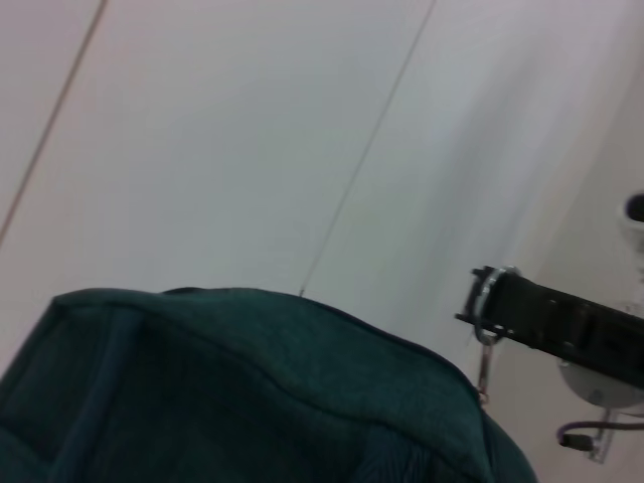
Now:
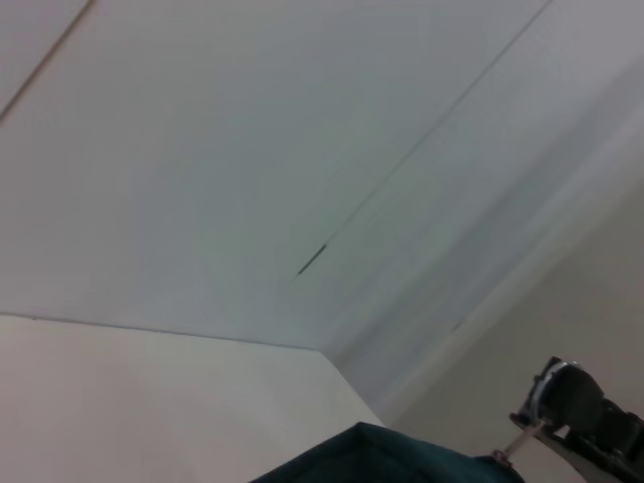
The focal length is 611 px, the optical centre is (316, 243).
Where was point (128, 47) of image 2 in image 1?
[82, 160]
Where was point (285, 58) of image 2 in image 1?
[208, 136]
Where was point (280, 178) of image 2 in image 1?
[241, 235]
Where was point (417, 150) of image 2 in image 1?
[353, 182]
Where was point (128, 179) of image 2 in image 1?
[113, 265]
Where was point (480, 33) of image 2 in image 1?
[365, 74]
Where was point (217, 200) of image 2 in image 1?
[194, 266]
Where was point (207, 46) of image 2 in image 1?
[143, 143]
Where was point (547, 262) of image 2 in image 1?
[535, 258]
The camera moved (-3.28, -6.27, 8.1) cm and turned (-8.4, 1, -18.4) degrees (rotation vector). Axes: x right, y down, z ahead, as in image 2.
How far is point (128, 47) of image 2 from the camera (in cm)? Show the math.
Same point in image 1: (82, 160)
Lens distortion: small
Without the rotation = (82, 160) rotated by (8.4, -1, 18.4) degrees = (115, -9)
Disparity in y = -9 - 47 = -56 px
Pixels from centre = -9 - 243 = -252 px
Depth = (focal length * move down - pixels from centre * move ahead) / disparity = (611 * (-6.27) - (-252) * 8.1) / (-56) = (-3830.97 - (-2041.2)) / (-56) = -1789.77 / (-56) = 32.0 cm
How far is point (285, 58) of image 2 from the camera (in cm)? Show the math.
Same point in image 1: (208, 136)
Lens distortion: small
Without the rotation = (208, 136) rotated by (8.4, -1, 18.4) degrees = (248, 9)
Disparity in y = 9 - 58 = -49 px
Pixels from centre = 9 - 243 = -234 px
Depth = (focal length * move down - pixels from centre * move ahead) / disparity = (611 * (-6.27) - (-234) * 8.1) / (-49) = (-3830.97 - (-1895.4)) / (-49) = -1935.57 / (-49) = 39.5 cm
